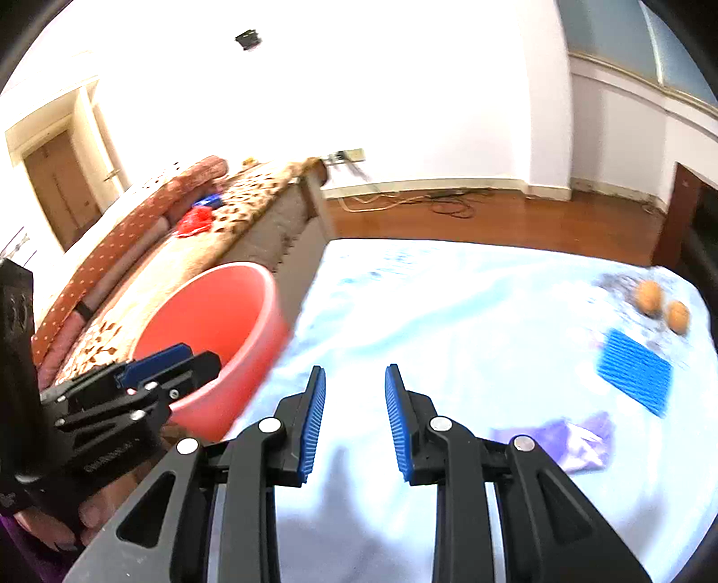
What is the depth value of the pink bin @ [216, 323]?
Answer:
37.5 centimetres
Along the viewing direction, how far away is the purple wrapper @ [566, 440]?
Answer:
14.0 centimetres
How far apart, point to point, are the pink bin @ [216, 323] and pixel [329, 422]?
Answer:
26.3 centimetres
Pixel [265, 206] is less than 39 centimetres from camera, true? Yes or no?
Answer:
No
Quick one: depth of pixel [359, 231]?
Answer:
139.9 centimetres
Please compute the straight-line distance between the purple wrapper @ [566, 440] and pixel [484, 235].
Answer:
117.3 centimetres
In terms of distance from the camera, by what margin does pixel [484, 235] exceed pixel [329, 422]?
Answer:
94.6 centimetres
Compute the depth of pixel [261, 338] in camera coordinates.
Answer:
23.4 centimetres
